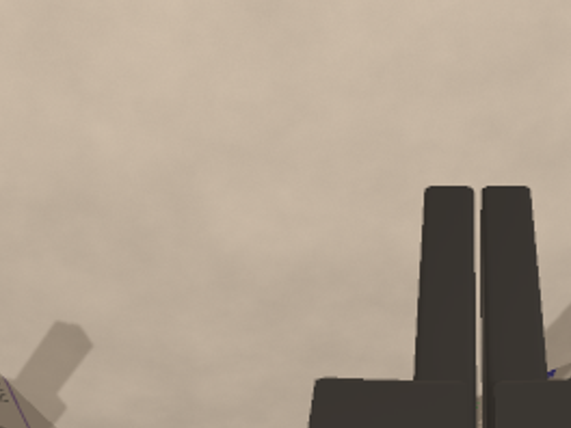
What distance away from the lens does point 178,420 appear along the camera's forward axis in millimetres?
428

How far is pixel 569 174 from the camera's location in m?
0.328

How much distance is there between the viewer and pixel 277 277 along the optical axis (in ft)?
1.154

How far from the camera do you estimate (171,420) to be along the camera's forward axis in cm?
42.7

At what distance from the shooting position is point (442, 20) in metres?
0.266

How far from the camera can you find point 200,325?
37.0 cm
